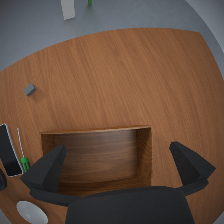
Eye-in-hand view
> what is distance of the spot at pixel x=42, y=54 to the camera
Report lengths in m. No need to be exact.
0.26 m
> Checking: how far is the spot at pixel x=20, y=139 from my camera right now? Report lengths in m. No need to be exact.
0.23 m
> How far does the spot at pixel x=20, y=139 sit from the screwdriver at pixel x=24, y=159? Report lengths in m. No need to be exact.
0.05 m
